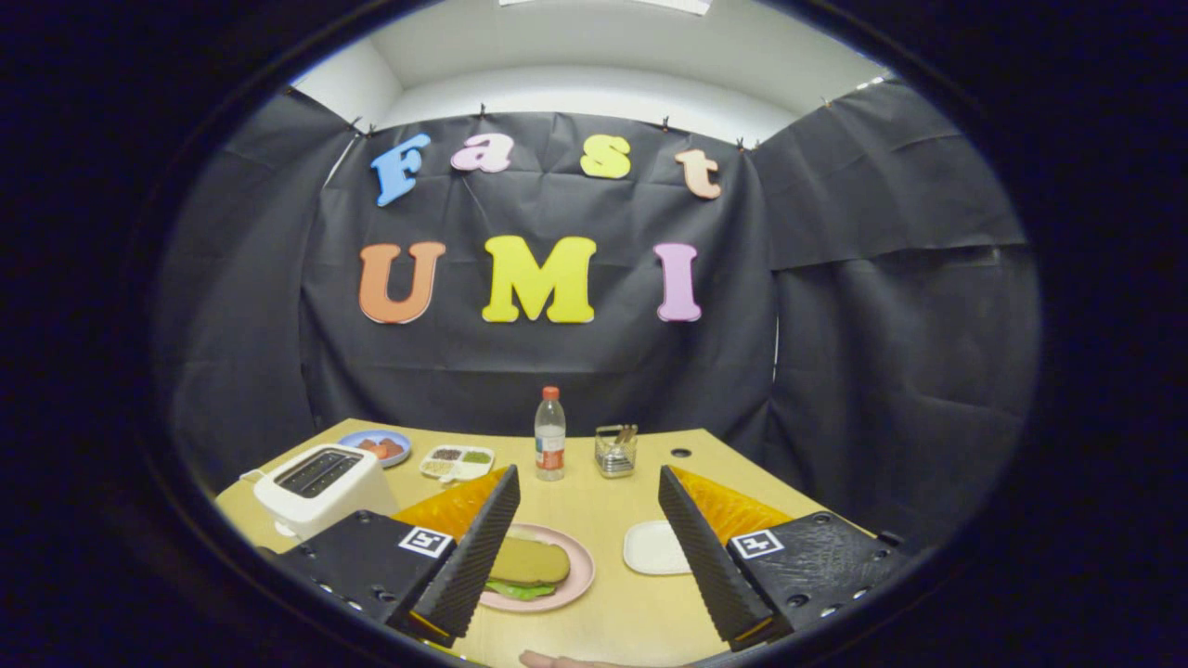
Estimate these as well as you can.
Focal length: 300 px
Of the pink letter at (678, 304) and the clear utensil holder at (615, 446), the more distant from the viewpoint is the pink letter.
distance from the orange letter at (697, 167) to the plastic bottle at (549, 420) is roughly 1.201 m
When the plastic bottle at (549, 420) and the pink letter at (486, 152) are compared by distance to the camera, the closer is the plastic bottle.
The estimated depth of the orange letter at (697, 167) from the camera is 0.996 m.
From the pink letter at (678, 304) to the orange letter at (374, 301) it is 1.034 m.
